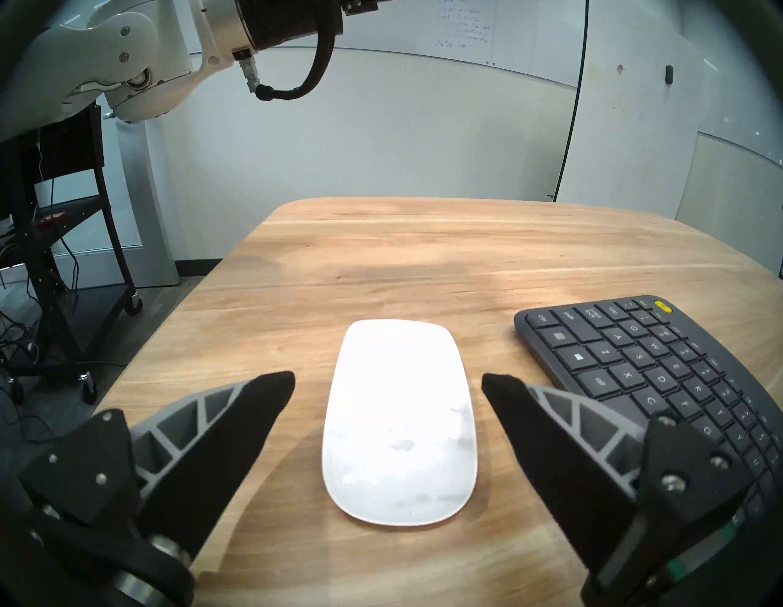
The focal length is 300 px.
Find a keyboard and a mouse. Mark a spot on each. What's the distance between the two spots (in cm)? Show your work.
Keyboard: at (662, 373), depth ≈ 13.2 cm
Mouse: at (400, 423), depth ≈ 11.6 cm
Gap across the image ≈ 13.9 cm
Depth gap = 13.2 - 11.6 = 1.6 cm
Total distance = sqrt(gap across the image^2 + depth gap^2) = sqrt(13.9^2 + 1.6^2) = 14.0 cm
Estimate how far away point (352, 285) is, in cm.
23.4
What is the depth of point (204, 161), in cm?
149.9
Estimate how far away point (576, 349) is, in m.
0.152
